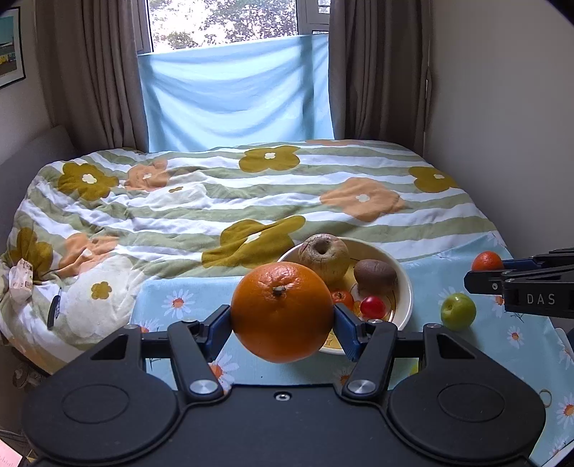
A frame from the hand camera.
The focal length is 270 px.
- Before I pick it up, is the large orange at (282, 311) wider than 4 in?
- No
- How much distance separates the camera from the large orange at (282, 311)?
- It's 0.125 m away.
